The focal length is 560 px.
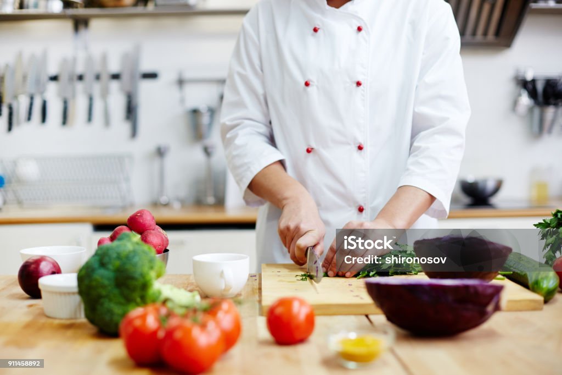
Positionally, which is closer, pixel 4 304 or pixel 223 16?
pixel 4 304

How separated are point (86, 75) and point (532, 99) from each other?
231 centimetres

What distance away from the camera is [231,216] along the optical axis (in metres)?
2.37

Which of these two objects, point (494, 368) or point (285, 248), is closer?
point (494, 368)

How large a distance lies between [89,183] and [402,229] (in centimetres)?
207

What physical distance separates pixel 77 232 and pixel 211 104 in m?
0.99

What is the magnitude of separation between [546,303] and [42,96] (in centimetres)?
261

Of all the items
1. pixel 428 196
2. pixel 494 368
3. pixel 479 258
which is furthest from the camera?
pixel 428 196

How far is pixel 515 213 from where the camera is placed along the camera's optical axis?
2.43 meters

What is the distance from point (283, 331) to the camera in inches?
29.5

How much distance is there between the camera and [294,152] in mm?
1463

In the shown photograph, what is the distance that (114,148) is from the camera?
294 centimetres

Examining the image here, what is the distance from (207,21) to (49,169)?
1.12 metres

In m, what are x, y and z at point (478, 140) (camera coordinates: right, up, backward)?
(1.06, 0.25, -2.99)

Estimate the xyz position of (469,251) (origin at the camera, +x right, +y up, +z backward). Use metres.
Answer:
(0.33, -0.11, -0.98)

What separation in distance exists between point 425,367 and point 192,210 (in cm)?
203

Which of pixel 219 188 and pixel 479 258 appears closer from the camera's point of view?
pixel 479 258

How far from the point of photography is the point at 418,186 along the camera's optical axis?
1.27 m

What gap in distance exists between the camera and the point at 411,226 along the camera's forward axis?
53.2 inches

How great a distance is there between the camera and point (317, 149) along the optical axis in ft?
4.73

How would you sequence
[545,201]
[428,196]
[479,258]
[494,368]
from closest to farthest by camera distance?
[494,368], [479,258], [428,196], [545,201]

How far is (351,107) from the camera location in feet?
4.65

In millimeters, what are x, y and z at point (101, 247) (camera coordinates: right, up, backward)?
(-254, -85, -793)
